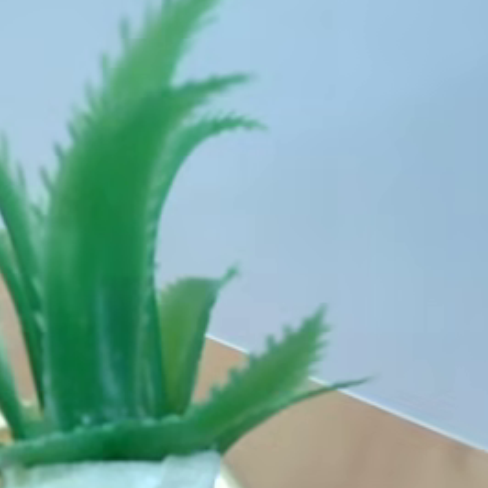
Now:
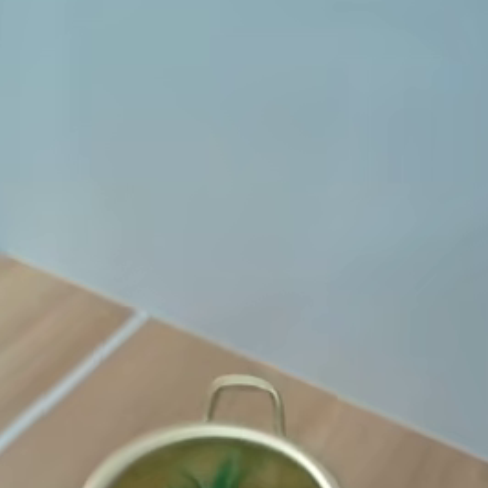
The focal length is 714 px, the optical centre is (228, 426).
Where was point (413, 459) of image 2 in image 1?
[352, 440]
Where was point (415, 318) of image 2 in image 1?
[353, 237]
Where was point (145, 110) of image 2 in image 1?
out of view
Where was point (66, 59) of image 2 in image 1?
out of view
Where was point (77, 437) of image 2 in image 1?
out of view
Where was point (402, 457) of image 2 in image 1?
[337, 438]
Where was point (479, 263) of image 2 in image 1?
[453, 144]
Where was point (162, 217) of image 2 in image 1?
out of view
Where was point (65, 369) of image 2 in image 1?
out of view
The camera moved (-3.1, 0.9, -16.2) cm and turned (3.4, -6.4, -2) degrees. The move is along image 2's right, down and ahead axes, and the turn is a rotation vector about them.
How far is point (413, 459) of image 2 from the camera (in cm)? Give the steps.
Same point in image 1: (352, 440)
Lens distortion: small
Corrected for the turn = (352, 440) rotated by (-3.4, 6.4, 2) degrees = (435, 489)
Parallax in y = 489 - 459 = 30 px
Pixels from centre = 489 - 426 = 63 px
Depth = (focal length · move down - pixels from centre · move ahead) / parallax = (714 · 0.9 - 63 · (-16.2)) / 30 = (642.6 - (-1020.6)) / 30 = 1663.2 / 30 = 55.4 cm
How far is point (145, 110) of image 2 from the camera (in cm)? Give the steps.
Same point in image 1: out of view, so can't triangulate
Depth by eye ≈ 50.7 cm
